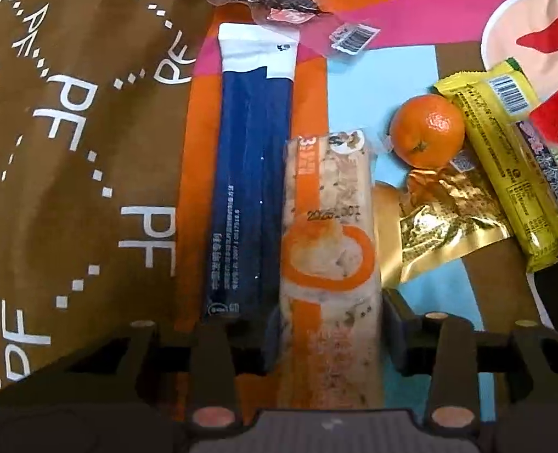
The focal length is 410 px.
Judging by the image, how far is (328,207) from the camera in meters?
0.141

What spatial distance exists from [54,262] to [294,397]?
0.103 m

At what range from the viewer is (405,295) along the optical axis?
169mm

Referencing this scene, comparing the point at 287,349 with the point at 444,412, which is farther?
the point at 287,349

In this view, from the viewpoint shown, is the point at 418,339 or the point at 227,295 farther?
the point at 227,295

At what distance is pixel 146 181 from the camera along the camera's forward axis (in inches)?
7.05

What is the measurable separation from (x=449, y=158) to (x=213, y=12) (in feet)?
0.525

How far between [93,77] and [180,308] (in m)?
0.109

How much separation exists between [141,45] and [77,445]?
7.35 inches

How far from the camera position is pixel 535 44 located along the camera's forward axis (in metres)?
0.196

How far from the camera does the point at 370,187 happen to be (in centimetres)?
14.4

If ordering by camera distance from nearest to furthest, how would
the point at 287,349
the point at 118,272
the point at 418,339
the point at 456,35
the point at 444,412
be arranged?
the point at 444,412 → the point at 418,339 → the point at 287,349 → the point at 118,272 → the point at 456,35

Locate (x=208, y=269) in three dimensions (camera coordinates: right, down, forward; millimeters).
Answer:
(-30, 18, 173)

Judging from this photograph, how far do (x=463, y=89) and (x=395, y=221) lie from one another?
0.081 metres

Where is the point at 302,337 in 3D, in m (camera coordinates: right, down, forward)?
(0.007, 0.035, 0.126)

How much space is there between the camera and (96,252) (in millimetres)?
154

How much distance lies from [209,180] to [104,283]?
2.72 inches

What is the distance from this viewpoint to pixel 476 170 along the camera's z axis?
0.617 feet

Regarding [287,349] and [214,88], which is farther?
[214,88]

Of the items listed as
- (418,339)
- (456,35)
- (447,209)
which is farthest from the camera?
(456,35)

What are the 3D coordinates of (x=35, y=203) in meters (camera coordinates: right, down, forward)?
(-0.100, -0.008, 0.145)

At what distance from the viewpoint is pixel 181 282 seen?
0.169 metres

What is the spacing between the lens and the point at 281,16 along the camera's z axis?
20.2 centimetres
